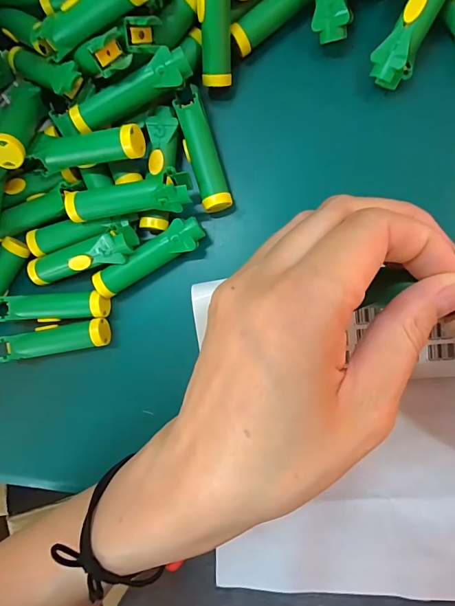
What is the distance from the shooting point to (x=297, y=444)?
0.115 m

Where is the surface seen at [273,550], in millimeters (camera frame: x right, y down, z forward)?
(30, 165, 260)

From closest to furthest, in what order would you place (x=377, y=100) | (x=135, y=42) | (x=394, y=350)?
(x=394, y=350)
(x=135, y=42)
(x=377, y=100)

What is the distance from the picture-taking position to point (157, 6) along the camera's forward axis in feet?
0.784

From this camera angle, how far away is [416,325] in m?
0.134

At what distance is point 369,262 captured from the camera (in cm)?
11.9

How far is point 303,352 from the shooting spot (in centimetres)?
10.8

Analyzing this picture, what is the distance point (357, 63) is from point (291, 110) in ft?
0.160

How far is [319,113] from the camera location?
0.882 ft

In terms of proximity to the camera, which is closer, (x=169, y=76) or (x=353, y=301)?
(x=353, y=301)

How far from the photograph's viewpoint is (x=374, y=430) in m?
0.125

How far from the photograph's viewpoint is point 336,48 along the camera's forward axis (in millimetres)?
255

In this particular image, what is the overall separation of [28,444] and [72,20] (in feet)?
1.026

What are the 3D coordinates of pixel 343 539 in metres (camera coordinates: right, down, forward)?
(0.077, 0.157, 0.258)

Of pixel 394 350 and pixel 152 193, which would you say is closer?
pixel 394 350

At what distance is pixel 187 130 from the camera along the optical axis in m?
0.255

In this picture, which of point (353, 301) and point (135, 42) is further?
point (135, 42)

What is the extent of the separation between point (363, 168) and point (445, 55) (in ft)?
0.256

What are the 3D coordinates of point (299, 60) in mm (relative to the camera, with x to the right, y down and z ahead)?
(48, -164, 262)

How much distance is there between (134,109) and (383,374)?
0.220 metres

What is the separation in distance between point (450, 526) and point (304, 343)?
0.219 meters

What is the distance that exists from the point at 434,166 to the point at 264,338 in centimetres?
22.2

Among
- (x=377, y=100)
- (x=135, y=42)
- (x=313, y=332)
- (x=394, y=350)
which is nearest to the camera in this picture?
(x=313, y=332)
